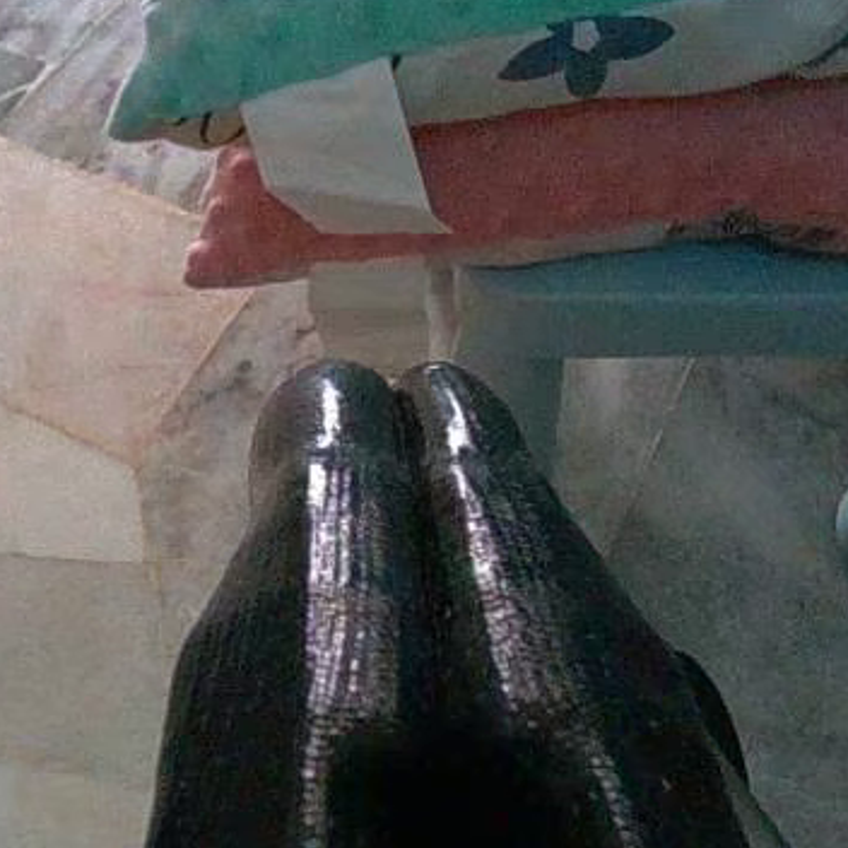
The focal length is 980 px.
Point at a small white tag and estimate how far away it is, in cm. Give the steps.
Position in the image: (328, 138)
Edge pixels: (272, 192), (411, 144)
Apparent size = √((411 - 272)² + (192 - 144)²) = 147 px
True size ≈ 4.5 cm
Depth = focal length · true size / apparent size = 980 · 4.5 / 147 = 30.0 cm
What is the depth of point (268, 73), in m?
0.282
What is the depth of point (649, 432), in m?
0.672
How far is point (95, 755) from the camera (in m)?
0.617
